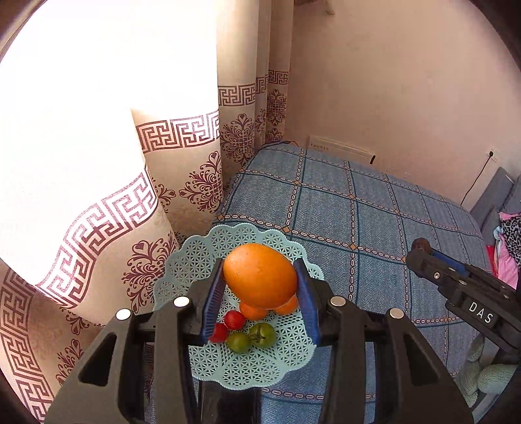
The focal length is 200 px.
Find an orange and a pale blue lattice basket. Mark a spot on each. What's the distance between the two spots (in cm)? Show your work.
Orange: pixel (259, 274), depth ≈ 9.9 cm
Pale blue lattice basket: pixel (261, 367), depth ≈ 18.6 cm
Gap in the image plane ≈ 15.0 cm
Depth gap = 18.6 - 9.9 = 8.7 cm
Distance = sqrt(gap in the image plane^2 + depth gap^2) = sqrt(15.0^2 + 8.7^2) = 17.3 cm
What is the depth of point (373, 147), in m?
0.990
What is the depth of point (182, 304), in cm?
7.5
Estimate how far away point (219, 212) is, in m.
0.381
